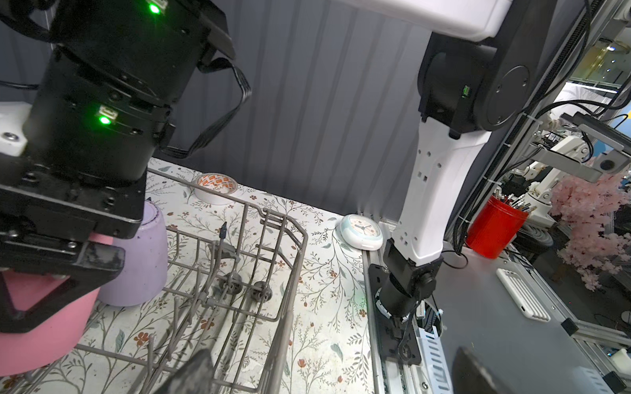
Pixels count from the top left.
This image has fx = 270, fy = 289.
Q: Depth of the spot at [17, 385] from the viewer, in metres?
A: 0.275m
Q: How far back from the lens is the spot at [489, 110], in metres?
A: 0.254m
Q: Is the spot at [174, 319] nearer than 0.2m to the camera or not? True or false?
A: false
